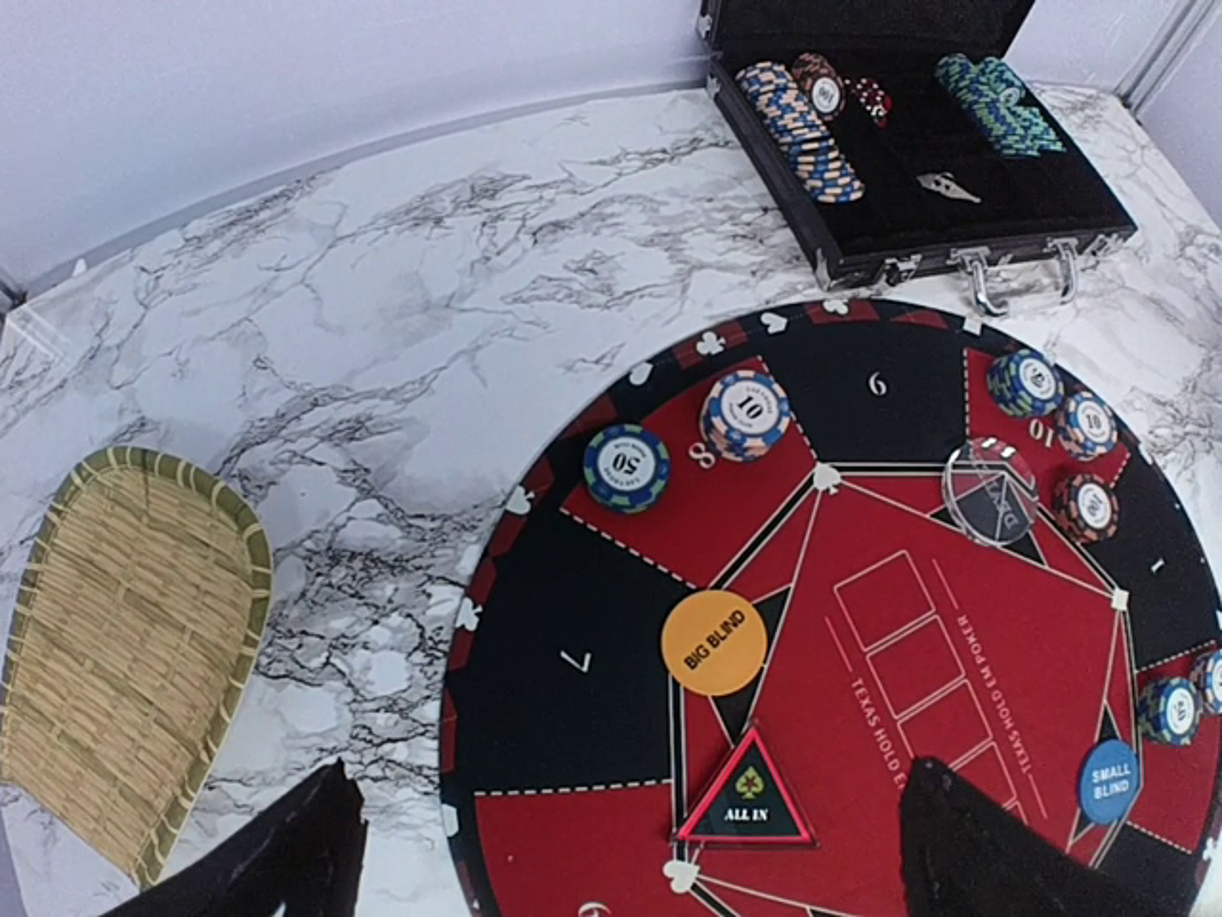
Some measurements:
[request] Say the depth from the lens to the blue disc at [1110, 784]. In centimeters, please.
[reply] 25.7 cm
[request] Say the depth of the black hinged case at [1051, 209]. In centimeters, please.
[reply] 37.9 cm
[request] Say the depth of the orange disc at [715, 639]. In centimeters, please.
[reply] 28.5 cm
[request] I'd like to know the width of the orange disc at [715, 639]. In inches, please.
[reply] 1.9 in
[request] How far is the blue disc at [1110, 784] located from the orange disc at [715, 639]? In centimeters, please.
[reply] 24.8 cm
